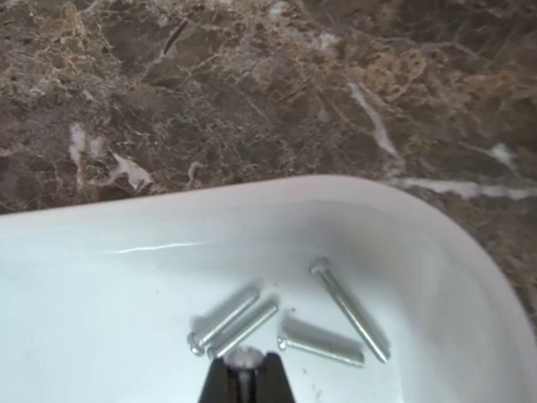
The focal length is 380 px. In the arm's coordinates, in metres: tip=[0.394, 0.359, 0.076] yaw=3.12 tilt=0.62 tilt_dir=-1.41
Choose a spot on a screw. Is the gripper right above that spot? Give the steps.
Screw: pixel (243, 300)
Spot straight below the gripper: (258, 321)
Offset right in the picture ≈ -0.006 m
Offset up in the picture ≈ 0.008 m
Picture right, in the arm's axes = (cos(yaw), sin(yaw)) = (cos(3.12), sin(3.12)) = (-1.000, 0.022)
Picture up, in the arm's axes = (-sin(yaw), cos(yaw)) = (-0.022, -1.000)
Move = offset right × picture right + offset up × picture up = -0.006 × (-1.000, 0.022) + 0.008 × (-0.022, -1.000) = (0.006, -0.008) m
New position = tip + move = (0.394, 0.359) + (0.006, -0.008) = (0.400, 0.351) m
Distance to move = √(0.006² + (-0.008)²) = 0.010 m
Lined up (within 0.02 m)? 0.010 < 0.02, so yes
